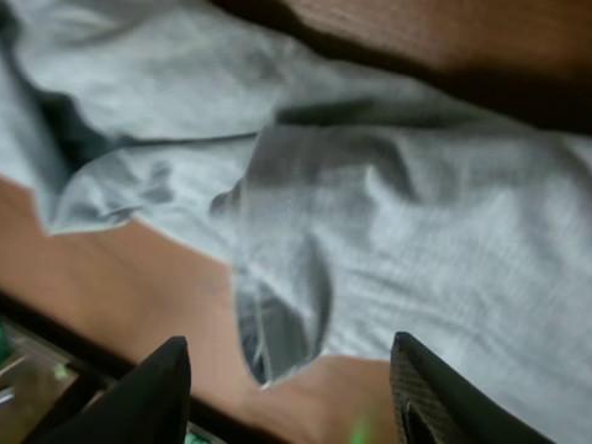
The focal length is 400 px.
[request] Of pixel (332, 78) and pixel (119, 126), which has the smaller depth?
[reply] pixel (332, 78)
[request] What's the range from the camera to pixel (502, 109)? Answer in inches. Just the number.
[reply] 5.4
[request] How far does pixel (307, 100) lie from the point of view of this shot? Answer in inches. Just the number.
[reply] 5.8
